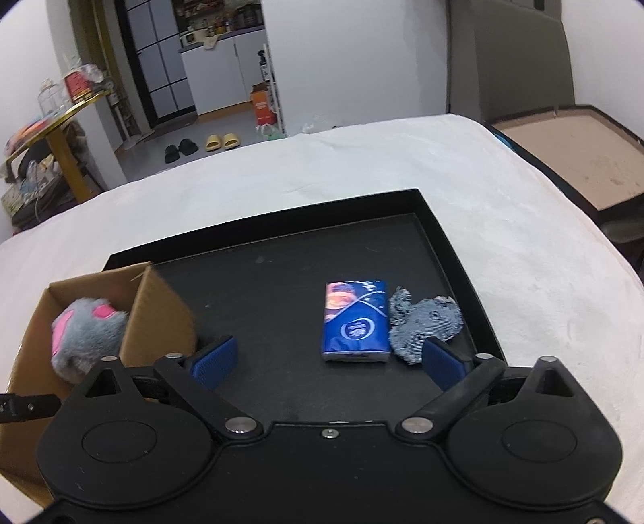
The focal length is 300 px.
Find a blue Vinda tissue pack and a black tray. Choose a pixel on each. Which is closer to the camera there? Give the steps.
Blue Vinda tissue pack: at (354, 306), depth ≈ 24.2 cm
Black tray: at (251, 279), depth ≈ 30.5 cm
Depths: 24.2 < 30.5
Closer to the camera: blue Vinda tissue pack
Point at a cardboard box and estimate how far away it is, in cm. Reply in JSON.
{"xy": [159, 328], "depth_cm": 18.7}
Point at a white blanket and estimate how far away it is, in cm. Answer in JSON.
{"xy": [555, 290], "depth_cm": 24.3}
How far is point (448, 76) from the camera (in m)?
1.29
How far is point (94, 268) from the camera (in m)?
0.37
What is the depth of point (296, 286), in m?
0.29
